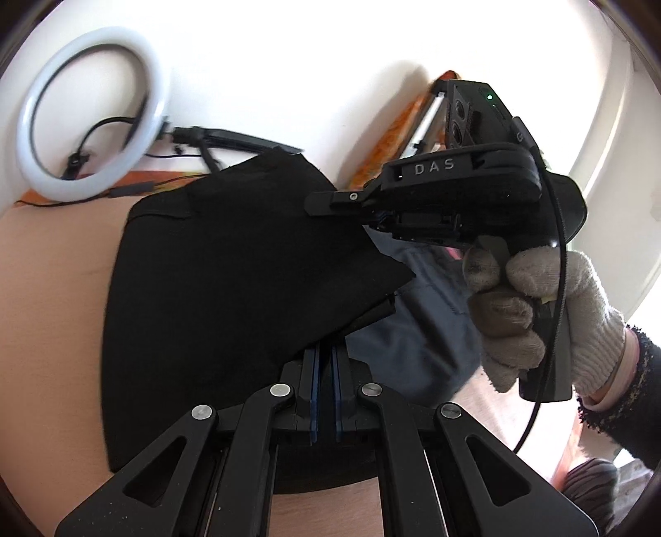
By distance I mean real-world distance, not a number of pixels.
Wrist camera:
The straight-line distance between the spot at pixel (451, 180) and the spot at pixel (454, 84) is 8.6 cm.
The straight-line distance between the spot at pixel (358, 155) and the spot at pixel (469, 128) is 35.0 cm.
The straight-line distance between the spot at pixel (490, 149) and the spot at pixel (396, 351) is 18.5 cm.
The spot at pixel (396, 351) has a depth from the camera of 21.8 cm.
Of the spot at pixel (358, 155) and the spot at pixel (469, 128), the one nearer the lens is the spot at pixel (469, 128).
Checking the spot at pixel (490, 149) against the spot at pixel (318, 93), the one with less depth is the spot at pixel (490, 149).
